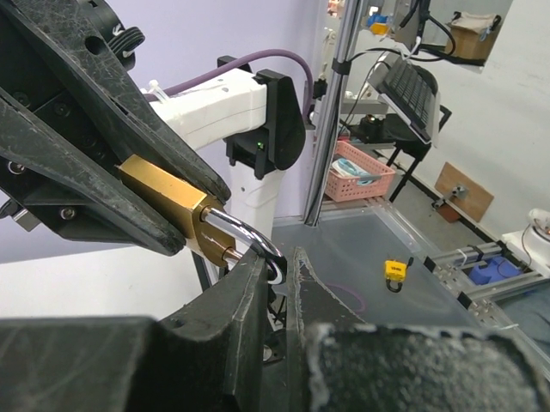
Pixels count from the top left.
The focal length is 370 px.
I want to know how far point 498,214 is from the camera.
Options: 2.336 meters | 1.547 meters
2.336 meters

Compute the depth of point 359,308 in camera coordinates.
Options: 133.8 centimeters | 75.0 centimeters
75.0 centimeters

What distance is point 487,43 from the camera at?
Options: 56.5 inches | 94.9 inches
94.9 inches

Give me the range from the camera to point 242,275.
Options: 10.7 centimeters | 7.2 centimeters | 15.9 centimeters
10.7 centimeters

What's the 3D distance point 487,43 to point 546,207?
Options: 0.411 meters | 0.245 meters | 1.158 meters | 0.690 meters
1.158 meters

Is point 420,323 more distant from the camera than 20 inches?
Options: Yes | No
Yes

